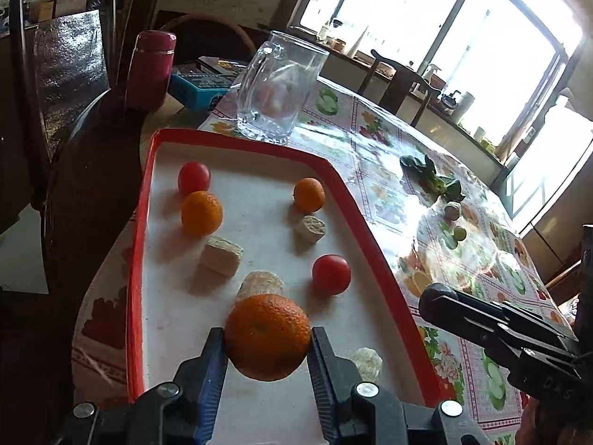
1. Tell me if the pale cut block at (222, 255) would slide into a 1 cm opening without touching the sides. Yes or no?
No
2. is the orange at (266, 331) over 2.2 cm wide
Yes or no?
Yes
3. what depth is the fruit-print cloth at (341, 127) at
The depth is 49.0 cm.
